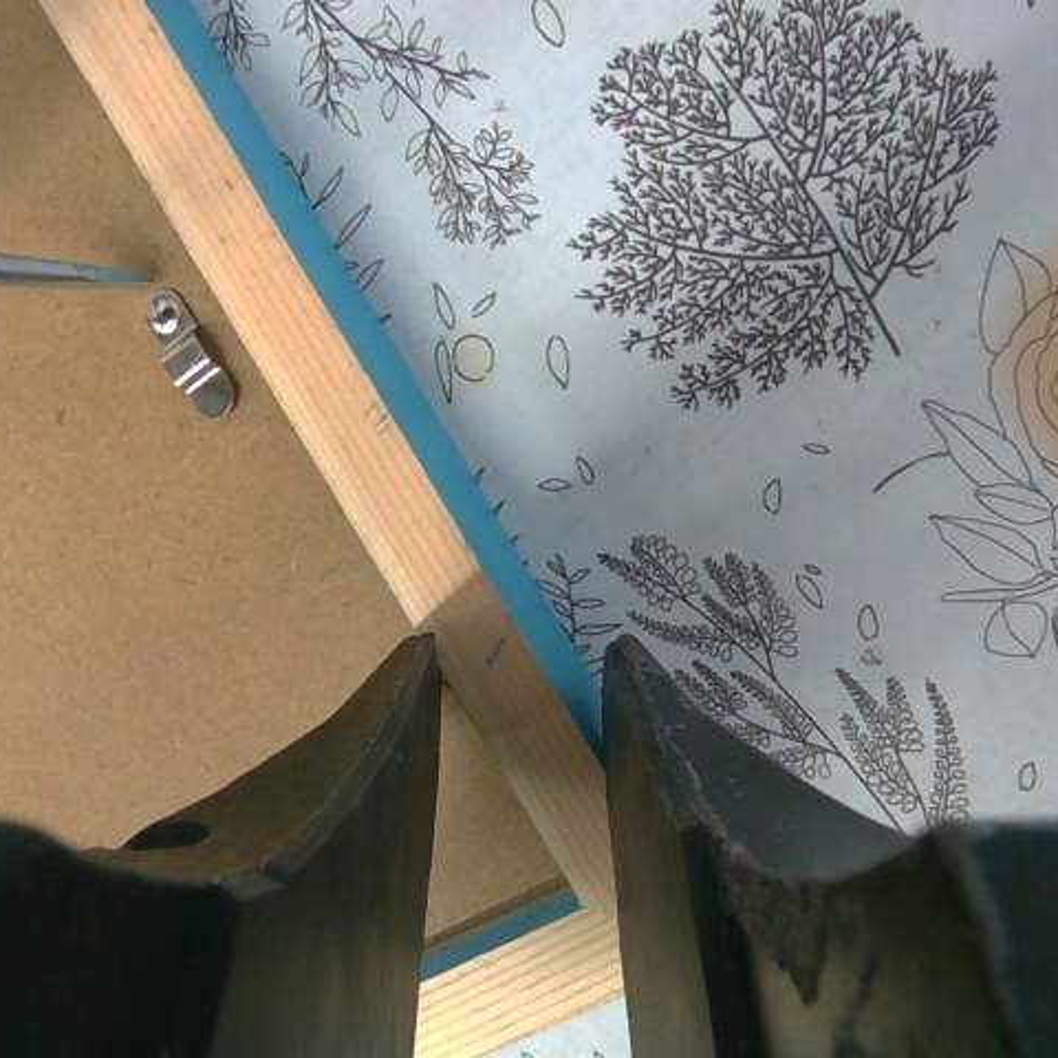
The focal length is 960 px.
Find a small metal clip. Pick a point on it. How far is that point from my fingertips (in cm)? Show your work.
Where the fingertips would meet: at (521, 657), depth ≈ 14.9 cm
Small metal clip: at (197, 373), depth ≈ 15.3 cm
Forward = object depth − fingertip depth = 15.3 − 14.9 = 0.4 cm
Right of the fingertips ≈ -5.2 cm
Down from the fingertips ≈ -4.5 cm
Total distance = √(forward² + right² + down²) = √(0.4² + (-5.2)² + (-4.5)²) = 6.9 cm
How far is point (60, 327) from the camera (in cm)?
15.9
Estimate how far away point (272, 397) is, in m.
0.156
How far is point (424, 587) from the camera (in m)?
0.144
